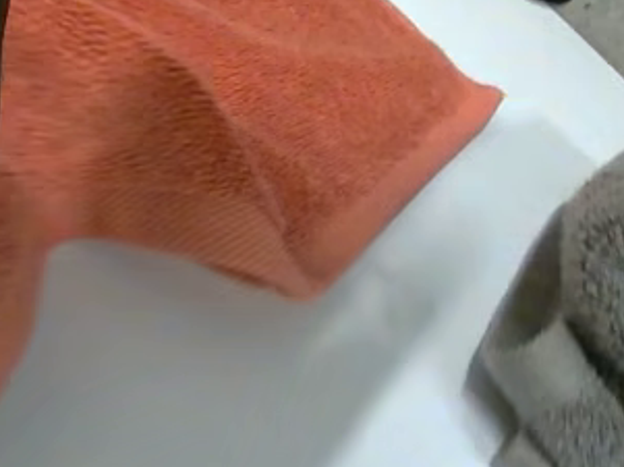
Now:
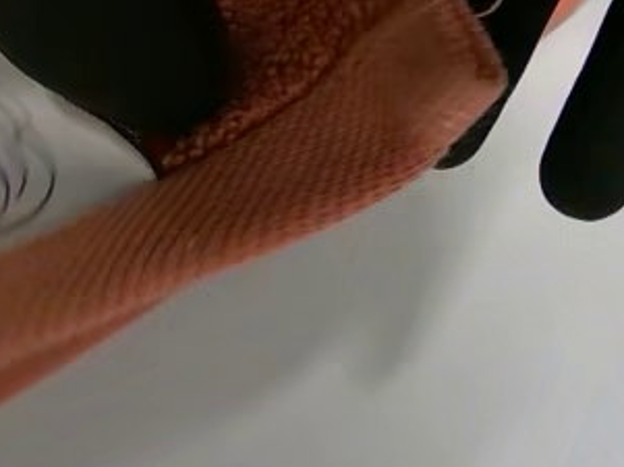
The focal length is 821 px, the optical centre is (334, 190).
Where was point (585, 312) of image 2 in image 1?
out of view
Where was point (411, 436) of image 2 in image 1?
out of view
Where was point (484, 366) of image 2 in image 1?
out of view
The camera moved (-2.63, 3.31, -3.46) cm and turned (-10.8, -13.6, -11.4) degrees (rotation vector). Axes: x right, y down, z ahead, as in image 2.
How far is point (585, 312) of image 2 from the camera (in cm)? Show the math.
In image 1: out of view, so can't triangulate
Depth ≈ 23.8 cm
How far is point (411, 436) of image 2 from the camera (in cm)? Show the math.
In image 1: out of view, so can't triangulate
Depth ≈ 20.9 cm
